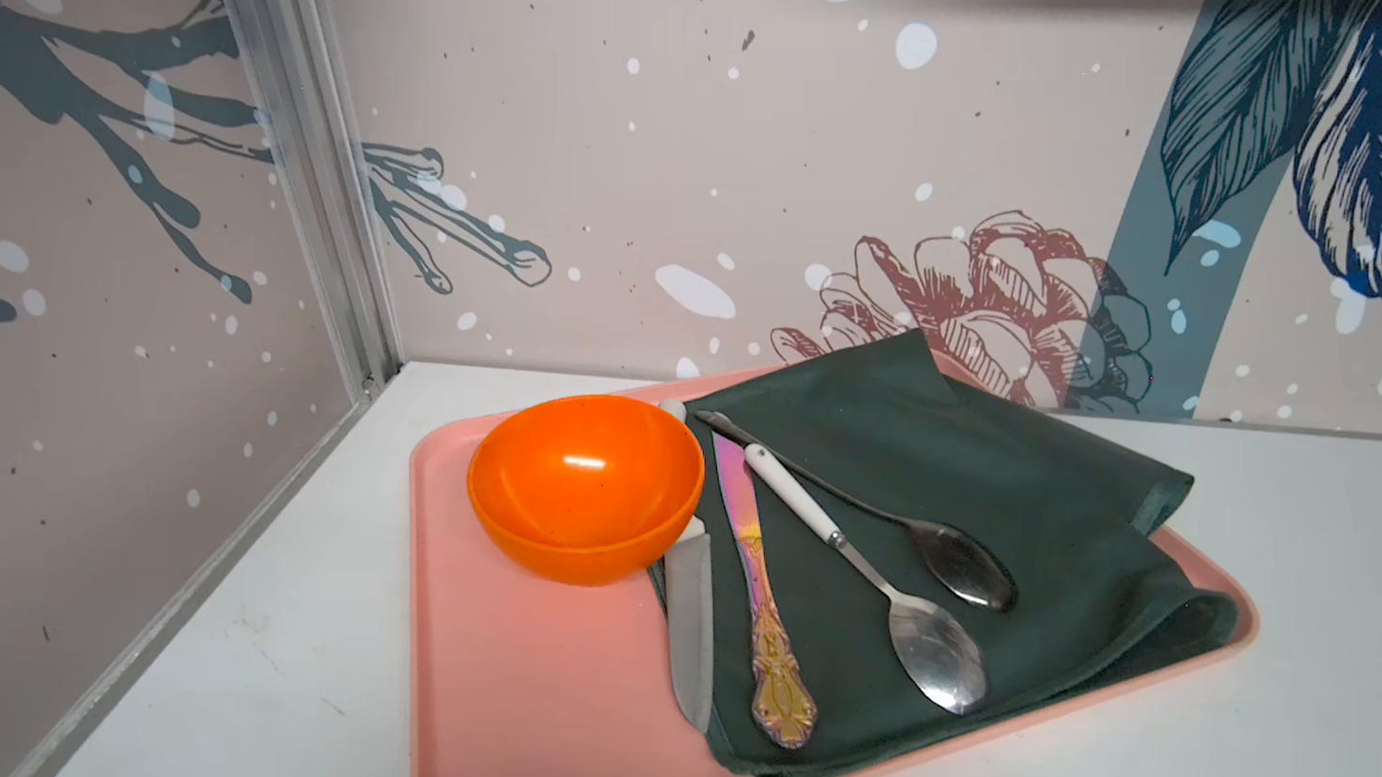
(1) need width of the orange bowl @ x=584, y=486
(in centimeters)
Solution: 10.9 cm.
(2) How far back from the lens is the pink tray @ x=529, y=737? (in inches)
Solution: 10.3 in.
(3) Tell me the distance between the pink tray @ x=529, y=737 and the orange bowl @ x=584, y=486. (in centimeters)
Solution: 11.7 cm.
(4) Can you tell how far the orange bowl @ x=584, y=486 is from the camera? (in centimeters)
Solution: 33.0 cm.
